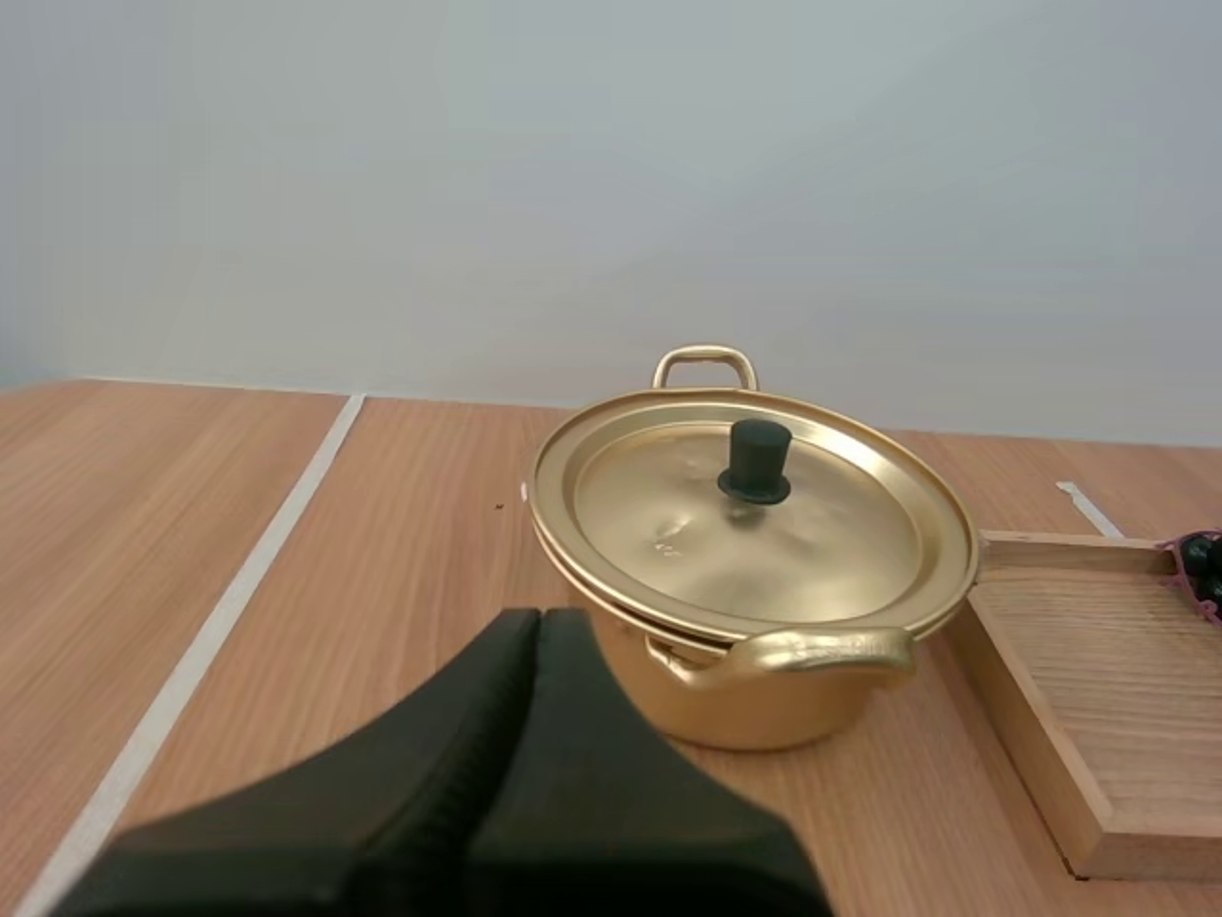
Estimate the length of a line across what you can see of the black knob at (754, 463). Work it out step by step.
True size ≈ 3.1 cm
Opposite edges: (753, 503), (756, 419)
Size in pixels = √((756 - 753)² + (503 - 419)²) = 84 px
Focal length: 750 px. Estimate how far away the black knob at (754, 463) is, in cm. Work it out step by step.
Depth = focal length · true size / size in pixels = 750 · 3.1 / 84 = 27.7 cm
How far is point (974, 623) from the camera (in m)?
0.311
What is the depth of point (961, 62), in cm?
39.0
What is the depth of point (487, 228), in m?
0.434
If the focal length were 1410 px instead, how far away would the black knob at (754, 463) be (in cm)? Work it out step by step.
Depth = focal length · true size / size in pixels = 1410 · 3.1 / 84 = 52.0 cm
